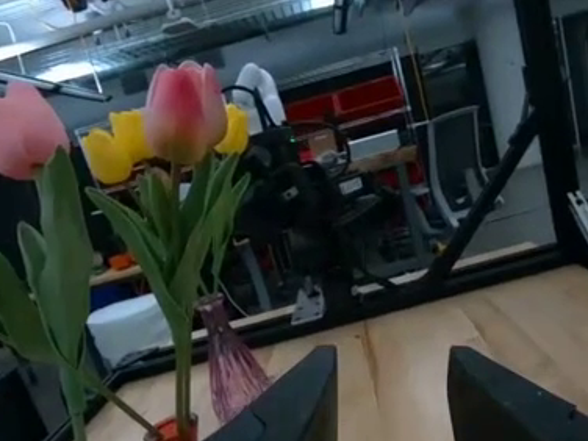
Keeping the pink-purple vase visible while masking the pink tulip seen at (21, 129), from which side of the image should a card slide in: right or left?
left
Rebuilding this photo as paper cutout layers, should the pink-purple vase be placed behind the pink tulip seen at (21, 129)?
yes
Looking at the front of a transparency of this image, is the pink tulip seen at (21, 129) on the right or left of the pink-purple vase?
left
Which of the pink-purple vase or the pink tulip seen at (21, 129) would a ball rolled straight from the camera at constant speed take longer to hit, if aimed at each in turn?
the pink-purple vase
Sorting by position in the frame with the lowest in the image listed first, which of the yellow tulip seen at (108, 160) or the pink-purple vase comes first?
the pink-purple vase
